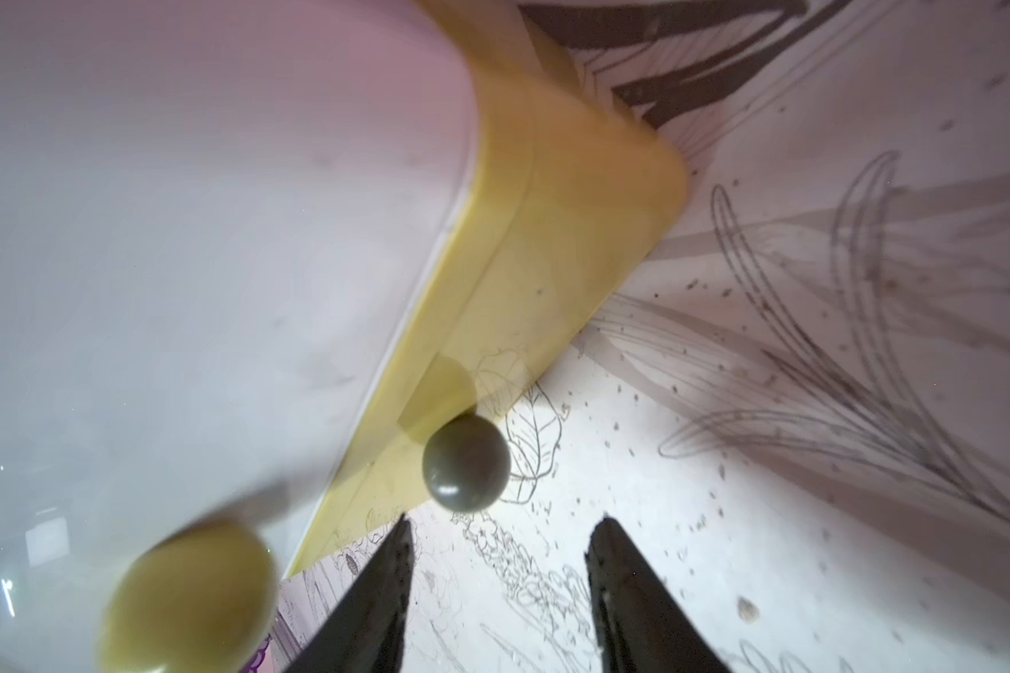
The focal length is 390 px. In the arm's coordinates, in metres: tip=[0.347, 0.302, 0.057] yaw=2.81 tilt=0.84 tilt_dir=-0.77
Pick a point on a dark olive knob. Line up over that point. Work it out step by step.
Dark olive knob: pixel (467, 462)
Where the gripper would land: (610, 472)
Error right in the picture ≈ -0.024 m
Error up in the picture ≈ 0.009 m
Picture right, in the arm's axes = (cos(yaw), sin(yaw)) = (cos(2.81), sin(2.81)) = (-0.946, 0.326)
Picture up, in the arm's axes = (-sin(yaw), cos(yaw)) = (-0.326, -0.946)
Move = error right × picture right + error up × picture up = -0.024 × (-0.946, 0.326) + 0.009 × (-0.326, -0.946) = (0.020, -0.016) m
Target = tip + move = (0.347, 0.302) + (0.020, -0.016) = (0.367, 0.286) m
Distance to move = √(0.020² + (-0.016)²) = 0.026 m
Lined up before the move (within 0.02 m)? 0.026 ≥ 0.02, so no
